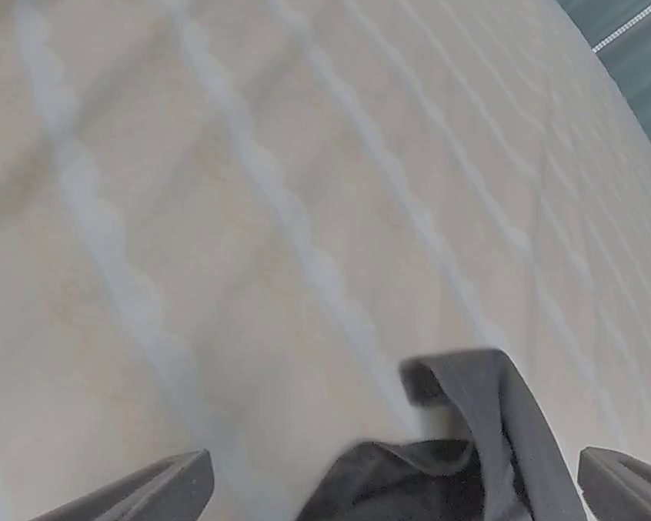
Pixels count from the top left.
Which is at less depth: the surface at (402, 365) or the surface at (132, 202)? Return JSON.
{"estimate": "surface at (132, 202)"}
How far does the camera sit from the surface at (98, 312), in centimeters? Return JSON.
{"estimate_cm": 12.8}
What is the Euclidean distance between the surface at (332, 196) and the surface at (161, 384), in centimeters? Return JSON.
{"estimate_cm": 11.4}
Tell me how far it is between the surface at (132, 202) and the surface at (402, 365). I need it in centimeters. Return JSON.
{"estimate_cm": 13.1}
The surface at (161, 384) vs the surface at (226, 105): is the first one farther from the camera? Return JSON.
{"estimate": false}
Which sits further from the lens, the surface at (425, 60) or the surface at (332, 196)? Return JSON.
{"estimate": "surface at (425, 60)"}
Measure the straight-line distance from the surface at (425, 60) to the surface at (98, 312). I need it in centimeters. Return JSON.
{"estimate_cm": 28.8}
